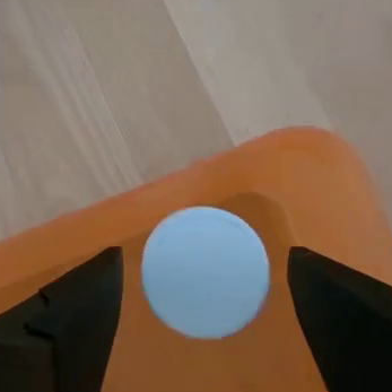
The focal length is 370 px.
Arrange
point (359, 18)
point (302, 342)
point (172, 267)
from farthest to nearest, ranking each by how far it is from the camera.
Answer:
1. point (359, 18)
2. point (302, 342)
3. point (172, 267)

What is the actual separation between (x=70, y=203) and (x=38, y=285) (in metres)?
0.042

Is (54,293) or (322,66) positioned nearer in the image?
(54,293)

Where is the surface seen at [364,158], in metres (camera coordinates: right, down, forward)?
(0.080, -0.018, 0.182)

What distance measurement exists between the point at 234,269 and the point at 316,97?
12.0 centimetres

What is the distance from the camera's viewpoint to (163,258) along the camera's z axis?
0.326 feet

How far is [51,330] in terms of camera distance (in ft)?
0.191

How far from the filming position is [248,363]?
0.550 ft

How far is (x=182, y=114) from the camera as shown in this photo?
0.182m

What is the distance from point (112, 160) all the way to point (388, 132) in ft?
0.442

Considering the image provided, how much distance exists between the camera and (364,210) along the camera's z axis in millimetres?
179

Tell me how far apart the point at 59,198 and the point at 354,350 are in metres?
0.144

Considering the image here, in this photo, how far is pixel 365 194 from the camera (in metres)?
0.180

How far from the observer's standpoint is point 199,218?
102 mm

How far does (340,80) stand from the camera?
187 mm

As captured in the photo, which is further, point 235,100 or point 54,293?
point 235,100

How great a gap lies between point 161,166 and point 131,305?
68 millimetres

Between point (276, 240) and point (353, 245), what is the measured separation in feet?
0.118

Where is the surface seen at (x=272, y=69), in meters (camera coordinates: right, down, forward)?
(0.038, -0.063, 0.186)

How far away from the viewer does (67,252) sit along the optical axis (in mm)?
173

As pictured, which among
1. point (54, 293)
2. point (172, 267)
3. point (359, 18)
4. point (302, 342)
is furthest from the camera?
point (359, 18)

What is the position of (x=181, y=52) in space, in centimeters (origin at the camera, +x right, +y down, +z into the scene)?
(-0.8, -7.3, 18.6)
